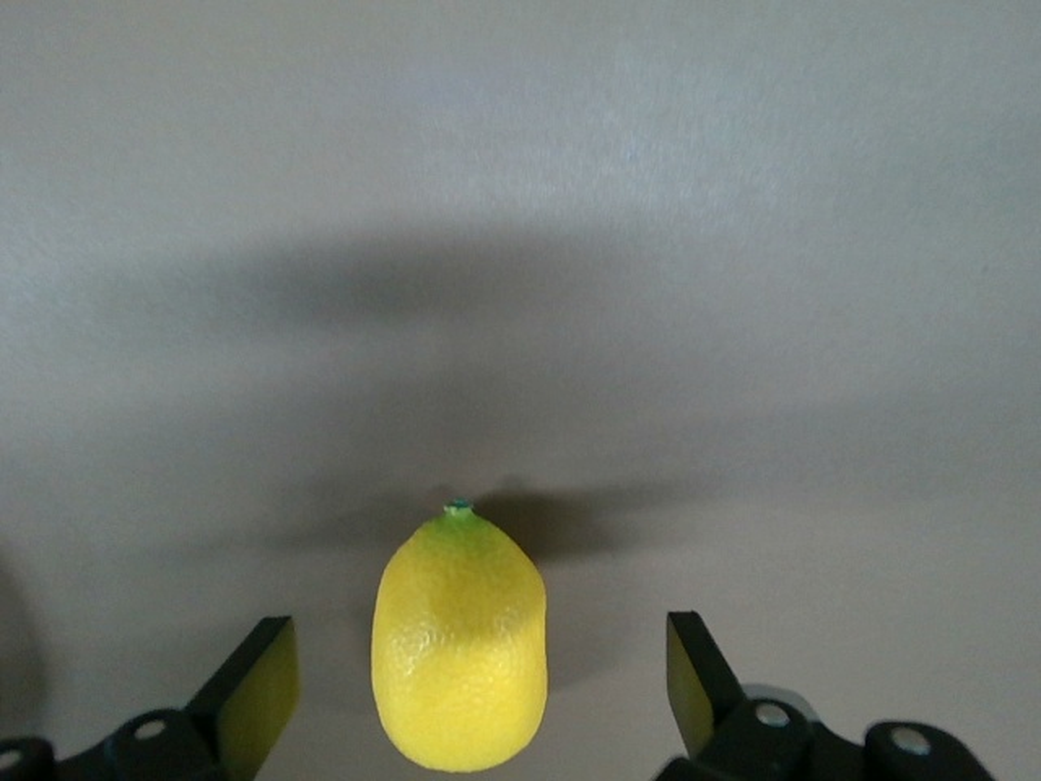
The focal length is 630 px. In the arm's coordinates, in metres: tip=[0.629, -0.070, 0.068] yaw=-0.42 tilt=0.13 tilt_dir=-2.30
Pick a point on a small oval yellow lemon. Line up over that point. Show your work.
Small oval yellow lemon: at (459, 643)
Where the gripper would land: (496, 536)
Gap right in the image ≈ -0.009 m
Gap up in the image ≈ -0.021 m
Image right, in the arm's axes = (cos(yaw), sin(yaw)) = (cos(-0.42), sin(-0.42)) = (0.913, -0.408)
Image up, in the arm's axes = (-sin(yaw), cos(yaw)) = (0.408, 0.913)
Move = gap right · image right + gap up · image up = -0.009 · (0.913, -0.408) + (-0.021) · (0.408, 0.913) = (-0.017, -0.016) m
Target = tip + move = (0.629, -0.070) + (-0.017, -0.016) = (0.612, -0.086) m
Length of the move = √((-0.017)² + (-0.016)²) = 0.023 m
Lined up before moving (within 0.02 m)? 0.023 ≥ 0.02, so no
